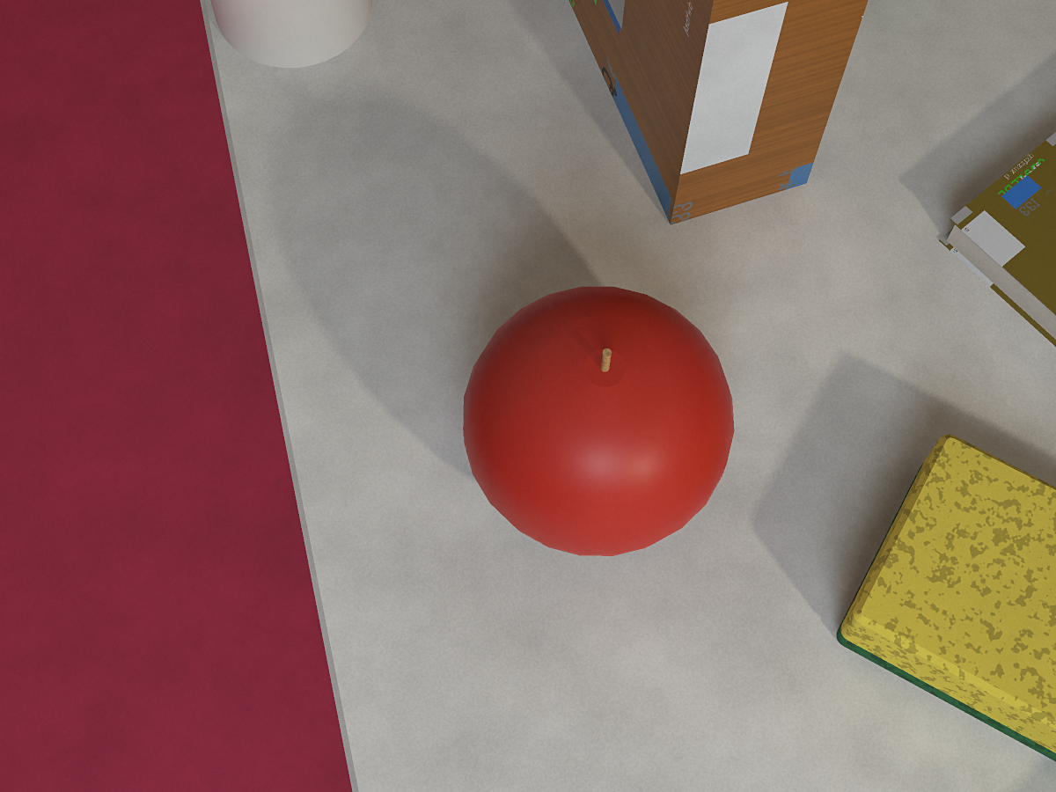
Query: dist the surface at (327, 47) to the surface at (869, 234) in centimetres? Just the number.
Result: 21.0
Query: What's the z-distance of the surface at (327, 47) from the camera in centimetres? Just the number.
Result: 56.3
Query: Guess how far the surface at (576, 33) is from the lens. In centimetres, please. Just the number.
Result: 57.5
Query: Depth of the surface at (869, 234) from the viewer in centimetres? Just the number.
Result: 54.1
